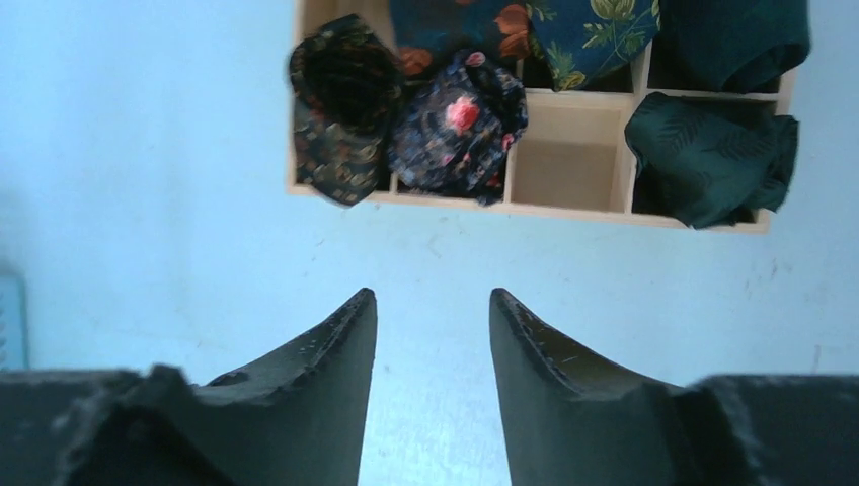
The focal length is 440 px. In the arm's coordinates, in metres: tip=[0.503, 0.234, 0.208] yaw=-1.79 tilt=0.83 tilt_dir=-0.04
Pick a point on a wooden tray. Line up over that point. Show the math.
Wooden tray: pixel (570, 161)
Spot straight below the gripper: (483, 247)
Offset right in the picture ~ 0.065 m
Offset up in the picture ~ 0.065 m
Picture right, in the arm's axes = (cos(yaw), sin(yaw)) = (cos(-1.79), sin(-1.79)) = (-0.217, -0.976)
Picture up, in the arm's axes = (-sin(yaw), cos(yaw)) = (0.976, -0.217)
Move = offset right * picture right + offset up * picture up = 0.065 * (-0.217, -0.976) + 0.065 * (0.976, -0.217) = (0.049, -0.078) m
Goal = tip + move = (0.503, 0.234) + (0.049, -0.078) = (0.552, 0.156) m
Distance to move = sqrt(0.049**2 + (-0.078)**2) = 0.092 m
Lined up before moving (within 0.02 m)? 0.092 >= 0.02, so no
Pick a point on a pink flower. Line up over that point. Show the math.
Pink flower: pixel (463, 111)
Spot straight below the gripper: (483, 247)
Offset right in the picture ~ -0.002 m
Offset up in the picture ~ 0.084 m
Picture right, in the arm's axes = (cos(yaw), sin(yaw)) = (cos(-1.79), sin(-1.79)) = (-0.217, -0.976)
Picture up, in the arm's axes = (-sin(yaw), cos(yaw)) = (0.976, -0.217)
Move = offset right * picture right + offset up * picture up = -0.002 * (-0.217, -0.976) + 0.084 * (0.976, -0.217) = (0.082, -0.016) m
Goal = tip + move = (0.503, 0.234) + (0.082, -0.016) = (0.585, 0.218) m
Distance to move = sqrt(0.082**2 + (-0.016)**2) = 0.084 m
Lined up before moving (within 0.02 m)? 0.084 >= 0.02, so no
